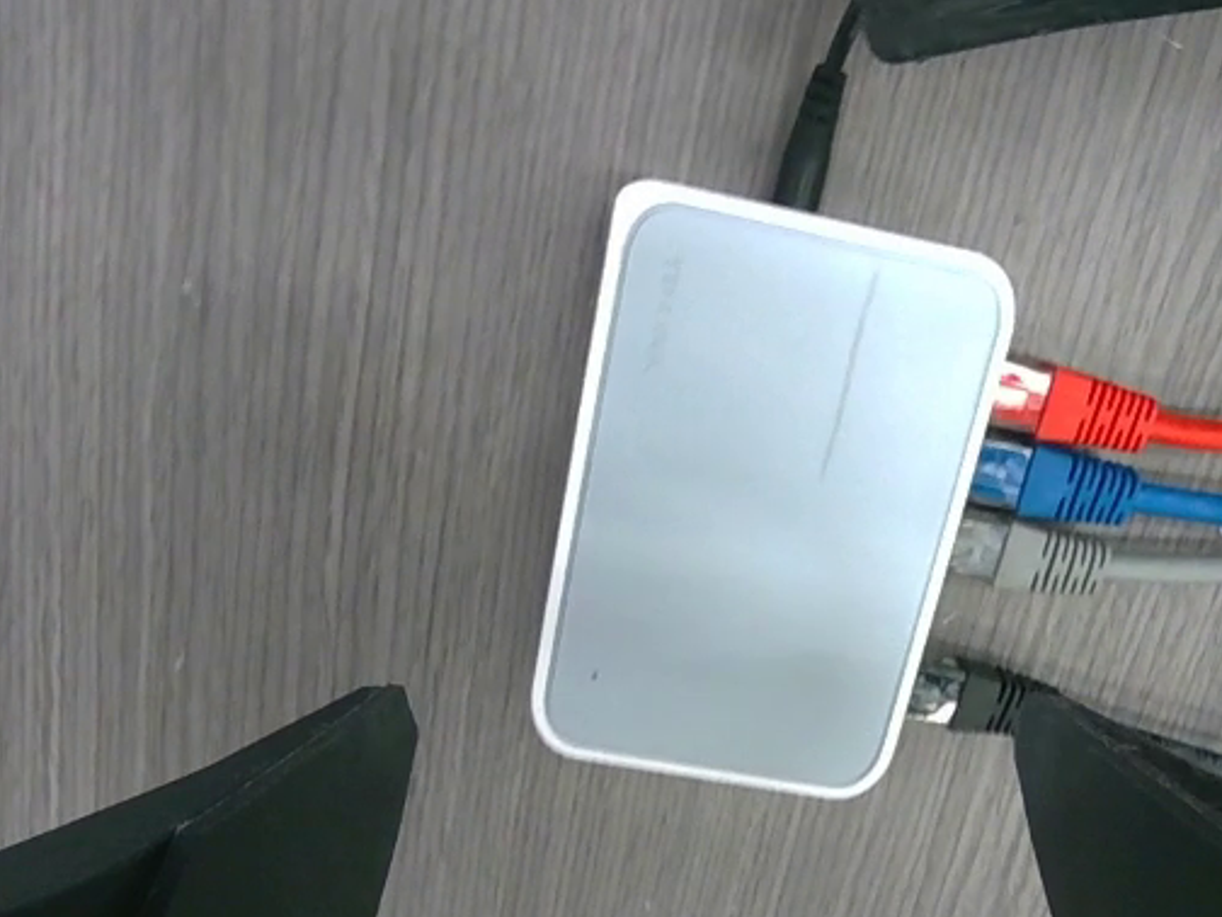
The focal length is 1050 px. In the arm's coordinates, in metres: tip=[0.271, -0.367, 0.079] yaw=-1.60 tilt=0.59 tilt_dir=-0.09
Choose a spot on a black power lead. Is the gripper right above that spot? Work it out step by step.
Black power lead: at (803, 161)
Where the gripper would land: (701, 614)
Error right in the picture ≈ 0.018 m
Error up in the picture ≈ 0.078 m
Picture right, in the arm's axes = (cos(yaw), sin(yaw)) = (cos(-1.60), sin(-1.60)) = (-0.029, -1.000)
Picture up, in the arm's axes = (-sin(yaw), cos(yaw)) = (1.000, -0.029)
Move = error right × picture right + error up × picture up = 0.018 × (-0.029, -1.000) + 0.078 × (1.000, -0.029) = (0.077, -0.020) m
New position = tip + move = (0.271, -0.367) + (0.077, -0.020) = (0.348, -0.387) m
Distance to move = √(0.077² + (-0.020)²) = 0.080 m
Lined up (within 0.02 m)? 0.080 ≥ 0.02, so no
